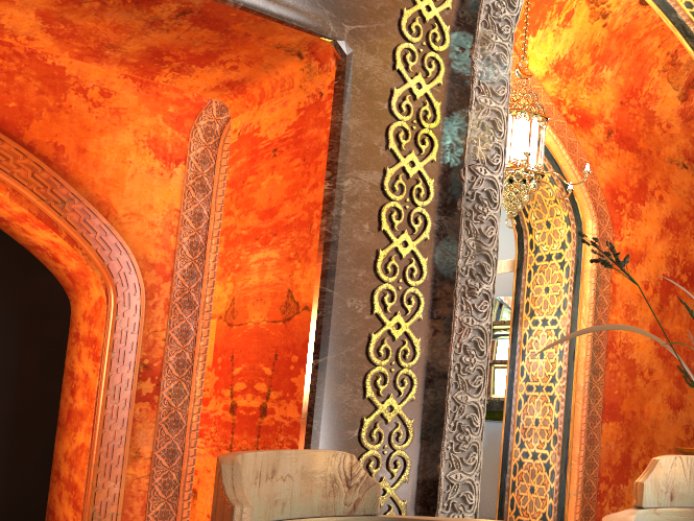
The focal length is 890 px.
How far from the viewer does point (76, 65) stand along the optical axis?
6567 millimetres

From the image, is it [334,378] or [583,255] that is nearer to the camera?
[334,378]

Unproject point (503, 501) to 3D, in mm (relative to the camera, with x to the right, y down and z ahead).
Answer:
(1616, 2524, 9130)

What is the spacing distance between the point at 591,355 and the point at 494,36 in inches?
201

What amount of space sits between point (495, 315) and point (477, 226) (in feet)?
22.6

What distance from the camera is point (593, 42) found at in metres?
8.48

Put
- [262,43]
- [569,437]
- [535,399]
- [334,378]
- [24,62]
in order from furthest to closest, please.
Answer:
[535,399], [569,437], [24,62], [262,43], [334,378]

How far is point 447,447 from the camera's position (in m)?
3.73

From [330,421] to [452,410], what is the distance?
52 cm

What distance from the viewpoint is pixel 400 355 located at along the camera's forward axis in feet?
12.4

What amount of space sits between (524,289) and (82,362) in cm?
446

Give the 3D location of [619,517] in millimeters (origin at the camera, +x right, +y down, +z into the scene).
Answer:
(746, 716, 2348)

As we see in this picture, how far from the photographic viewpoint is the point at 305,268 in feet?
12.4

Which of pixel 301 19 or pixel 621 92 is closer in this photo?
pixel 301 19

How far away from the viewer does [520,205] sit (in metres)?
6.99

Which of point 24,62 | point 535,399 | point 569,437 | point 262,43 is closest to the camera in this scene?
point 262,43

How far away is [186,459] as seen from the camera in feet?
21.6

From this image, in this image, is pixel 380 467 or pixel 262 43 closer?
pixel 380 467

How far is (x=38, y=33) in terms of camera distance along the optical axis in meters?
4.18

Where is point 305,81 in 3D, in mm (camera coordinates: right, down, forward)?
(-174, -756, 4047)

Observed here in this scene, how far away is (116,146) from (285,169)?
282 cm

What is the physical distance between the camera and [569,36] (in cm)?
836

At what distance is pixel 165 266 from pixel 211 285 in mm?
317
